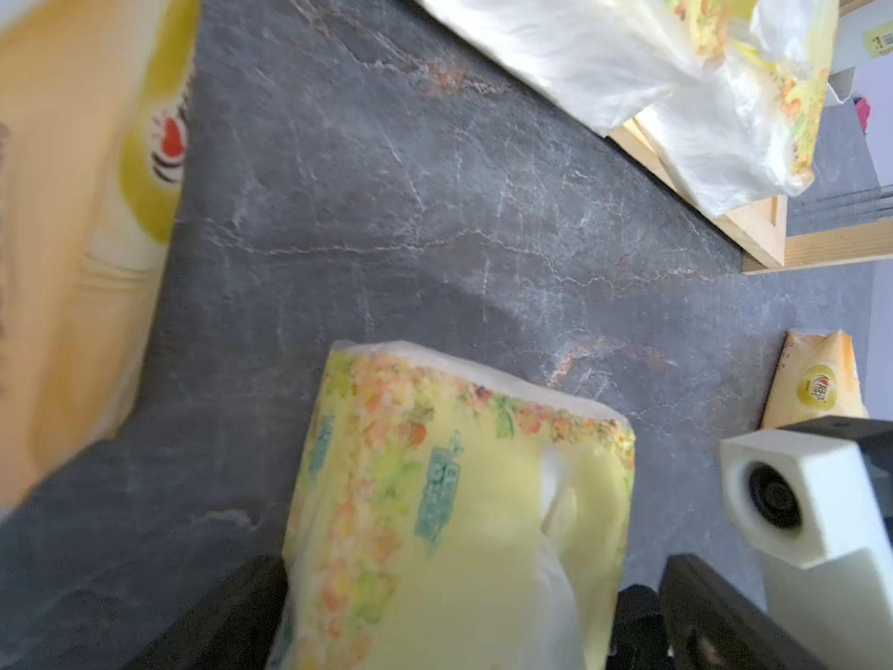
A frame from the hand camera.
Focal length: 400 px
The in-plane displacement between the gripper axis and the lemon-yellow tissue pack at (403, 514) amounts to 12 millimetres to the left and 28 millimetres up.
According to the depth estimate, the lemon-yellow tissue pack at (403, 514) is 75 millimetres from the camera.
